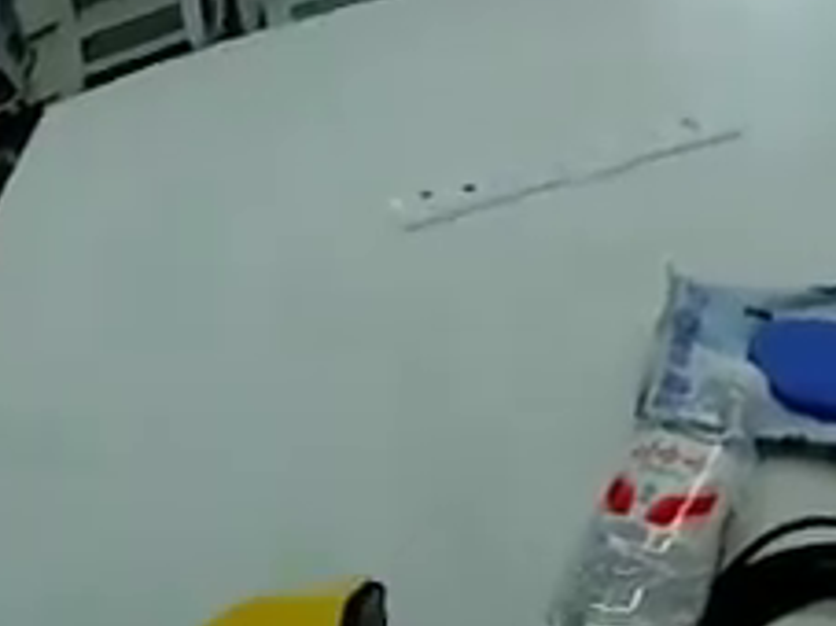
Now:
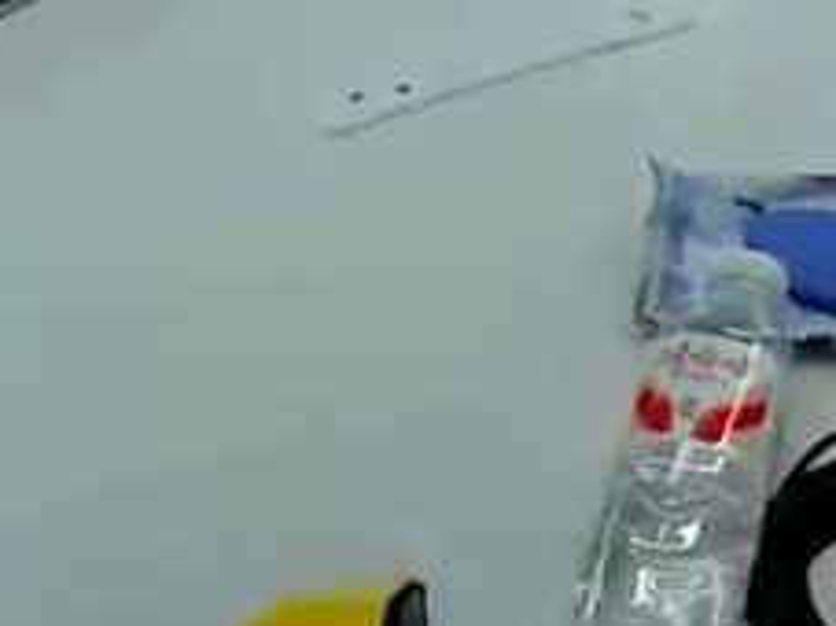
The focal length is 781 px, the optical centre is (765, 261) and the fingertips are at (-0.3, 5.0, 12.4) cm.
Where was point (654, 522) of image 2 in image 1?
[607, 587]
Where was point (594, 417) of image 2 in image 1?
[588, 495]
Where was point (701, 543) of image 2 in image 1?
[644, 608]
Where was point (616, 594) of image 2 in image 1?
out of view
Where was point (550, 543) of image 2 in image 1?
[526, 592]
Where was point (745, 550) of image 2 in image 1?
[688, 618]
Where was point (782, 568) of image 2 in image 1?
out of view
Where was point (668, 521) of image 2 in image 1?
[615, 587]
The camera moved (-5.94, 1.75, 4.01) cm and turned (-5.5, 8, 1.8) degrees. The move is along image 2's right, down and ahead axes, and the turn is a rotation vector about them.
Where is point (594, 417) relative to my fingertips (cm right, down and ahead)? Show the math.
Match in image 1: (588, 495)
Lens distortion: small
Without the rotation = (588, 495) rotated by (5.5, -8, -1.8) degrees = (481, 430)
Parallax in x = 481 − 594 = -113 px
Pixels from centre = 481 − 765 = -284 px
Depth = (focal length × move right − pixels from centre × move ahead) / parallax = (781 × (-5.94) − (-284) × 4.01) / (-113) = (-4639.14 − (-1138.84)) / (-113) = -3500.3 / (-113) = 31.0 cm
Right of the camera ≈ -7.0 cm
Down from the camera ≈ 6.4 cm
From the fingertips = (right, down, depth) − fingertips = (-7.0, 6.4, 31.0) − (-0.3, 5.0, 12.4) = (-6.7, 1.4, 18.6) cm
Between the fingers? no
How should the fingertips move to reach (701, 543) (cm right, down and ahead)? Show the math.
Match in image 1: (644, 608)
Lens distortion: large, but it has little effect on this depth
Without the rotation = (644, 608) rotated by (5.5, -8, -1.8) degrees = (546, 536)
Parallax in x = 546 − 701 = -155 px
Pixels from centre = 546 − 765 = -219 px
Depth = (focal length × move right − pixels from centre × move ahead) / parallax = (781 × (-5.94) − (-219) × 4.01) / (-155) = (-4639.14 − (-878.19)) / (-155) = -3760.95 / (-155) = 24.3 cm
Right of the camera ≈ -2.1 cm
Down from the camera ≈ 9.2 cm
From the fingertips = (right, down, depth) − fingertips = (-2.1, 9.2, 24.3) − (-0.3, 5.0, 12.4) = (-1.8, 4.2, 11.9) cm
Between the fingers? no
